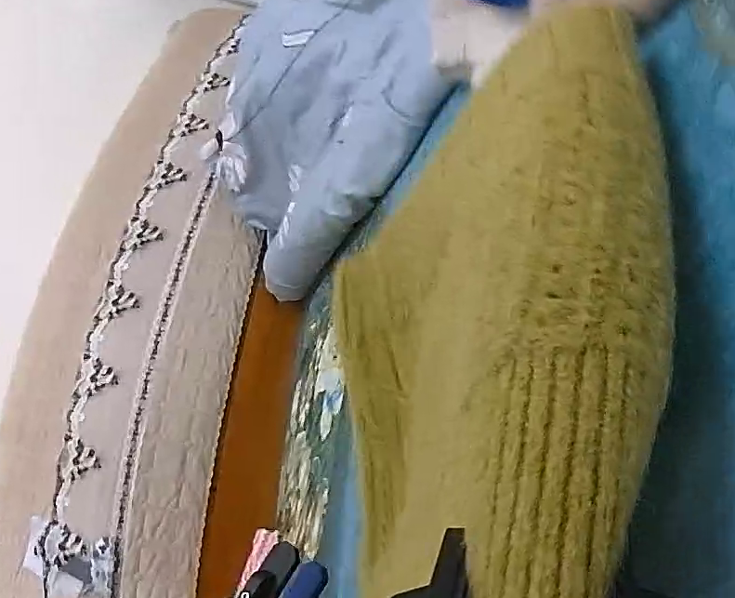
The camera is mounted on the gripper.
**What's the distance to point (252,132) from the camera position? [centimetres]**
104.1 centimetres

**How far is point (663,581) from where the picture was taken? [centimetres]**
12.5 centimetres

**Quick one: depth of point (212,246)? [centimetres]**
117.1 centimetres

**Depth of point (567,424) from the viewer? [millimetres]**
102 millimetres

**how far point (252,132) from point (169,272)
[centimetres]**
32.4 centimetres

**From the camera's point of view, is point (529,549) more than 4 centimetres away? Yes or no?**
yes

